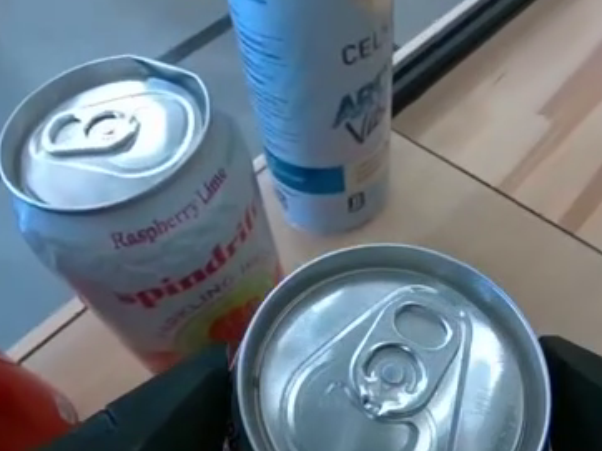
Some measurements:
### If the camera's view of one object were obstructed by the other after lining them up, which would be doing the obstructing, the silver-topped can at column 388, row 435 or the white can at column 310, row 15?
the silver-topped can

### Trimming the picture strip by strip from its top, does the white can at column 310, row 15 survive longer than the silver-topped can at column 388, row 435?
no

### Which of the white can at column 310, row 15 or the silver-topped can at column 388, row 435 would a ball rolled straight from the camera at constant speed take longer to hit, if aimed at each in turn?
the white can

